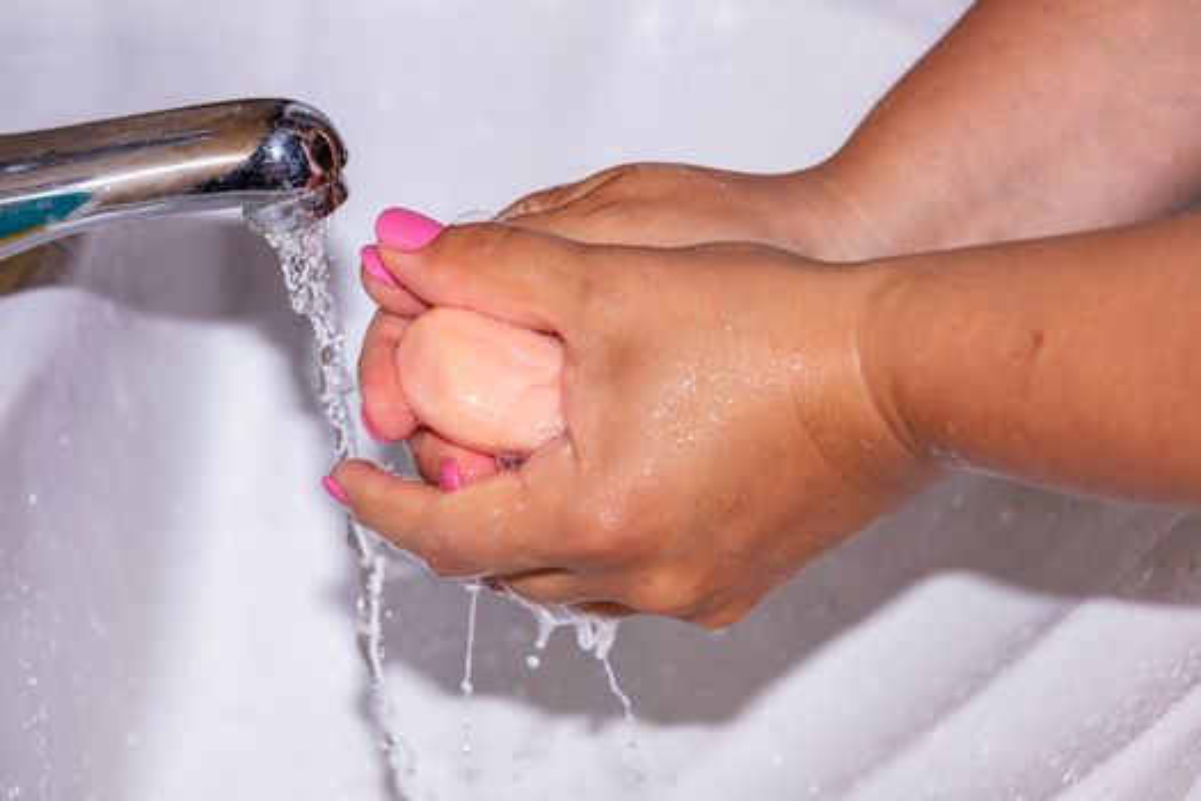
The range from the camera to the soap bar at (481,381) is 93.3 centimetres.
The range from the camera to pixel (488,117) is 118.6 centimetres.
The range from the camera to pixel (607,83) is 118.7 centimetres.
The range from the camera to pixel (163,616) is 112.5 centimetres.
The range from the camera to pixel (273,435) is 117.8 centimetres.
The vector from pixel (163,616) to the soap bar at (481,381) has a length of 23.7 centimetres.
